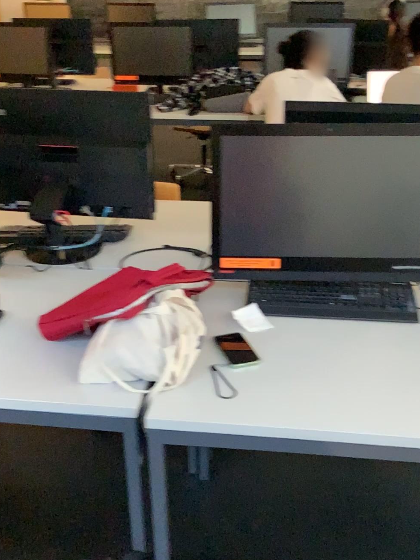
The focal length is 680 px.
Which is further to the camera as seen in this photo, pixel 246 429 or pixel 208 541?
pixel 208 541

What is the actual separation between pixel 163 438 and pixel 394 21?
3010 millimetres

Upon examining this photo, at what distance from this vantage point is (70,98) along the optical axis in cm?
212

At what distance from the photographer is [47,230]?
214 centimetres

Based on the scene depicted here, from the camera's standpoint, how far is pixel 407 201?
1.72m

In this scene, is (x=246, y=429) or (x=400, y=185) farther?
(x=400, y=185)

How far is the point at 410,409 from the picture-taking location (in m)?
1.39

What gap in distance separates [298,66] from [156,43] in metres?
1.24

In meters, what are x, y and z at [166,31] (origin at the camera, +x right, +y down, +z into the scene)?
(-0.29, -1.66, 4.67)

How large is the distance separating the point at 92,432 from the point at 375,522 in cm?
97

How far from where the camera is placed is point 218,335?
168 cm

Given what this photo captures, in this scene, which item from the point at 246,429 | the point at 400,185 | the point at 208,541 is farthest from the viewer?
the point at 208,541

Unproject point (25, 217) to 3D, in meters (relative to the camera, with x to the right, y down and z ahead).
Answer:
(-0.59, -0.20, 2.22)

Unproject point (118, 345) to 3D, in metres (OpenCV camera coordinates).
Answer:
(-0.20, 0.14, 1.48)

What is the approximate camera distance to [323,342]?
5.40 ft

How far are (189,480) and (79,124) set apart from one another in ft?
3.96

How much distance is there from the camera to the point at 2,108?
217cm

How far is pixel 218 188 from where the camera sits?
5.66 ft

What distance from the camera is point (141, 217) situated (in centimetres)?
224

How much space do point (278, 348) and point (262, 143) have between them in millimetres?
508

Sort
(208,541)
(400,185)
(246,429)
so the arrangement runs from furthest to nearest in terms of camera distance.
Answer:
1. (208,541)
2. (400,185)
3. (246,429)

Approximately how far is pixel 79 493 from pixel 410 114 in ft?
5.04
